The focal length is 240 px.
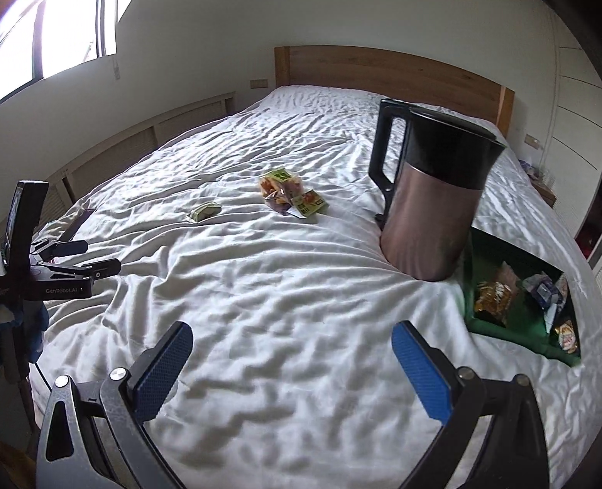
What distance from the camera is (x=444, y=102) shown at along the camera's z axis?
48.05 inches

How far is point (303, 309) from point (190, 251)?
0.679 feet

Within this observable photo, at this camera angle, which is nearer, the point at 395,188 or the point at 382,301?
the point at 382,301

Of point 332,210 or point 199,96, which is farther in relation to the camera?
point 199,96

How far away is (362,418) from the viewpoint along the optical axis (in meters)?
0.176

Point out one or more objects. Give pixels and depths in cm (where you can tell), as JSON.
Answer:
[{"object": "green tray", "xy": [499, 330]}, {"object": "copper-coloured kettle", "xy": [427, 204], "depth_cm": 27.9}, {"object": "small pale-green packet", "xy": [203, 212], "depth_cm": 41.2}]

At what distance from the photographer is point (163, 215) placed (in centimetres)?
40.8

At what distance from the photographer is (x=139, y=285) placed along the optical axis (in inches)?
11.35

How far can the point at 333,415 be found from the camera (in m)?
0.180

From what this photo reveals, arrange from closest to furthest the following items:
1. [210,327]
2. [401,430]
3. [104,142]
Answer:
[401,430] < [210,327] < [104,142]

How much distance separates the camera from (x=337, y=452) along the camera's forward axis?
0.149m

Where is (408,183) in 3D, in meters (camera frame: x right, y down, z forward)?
(0.148, -0.085, 0.297)

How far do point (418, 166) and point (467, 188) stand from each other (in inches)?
2.81

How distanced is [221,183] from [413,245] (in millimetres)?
406

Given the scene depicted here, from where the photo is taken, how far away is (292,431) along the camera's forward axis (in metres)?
0.167

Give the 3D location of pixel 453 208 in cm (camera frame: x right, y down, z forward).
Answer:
(20.0, -4.9, 26.3)

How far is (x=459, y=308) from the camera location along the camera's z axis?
0.264 meters

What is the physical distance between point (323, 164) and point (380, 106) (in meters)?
0.291
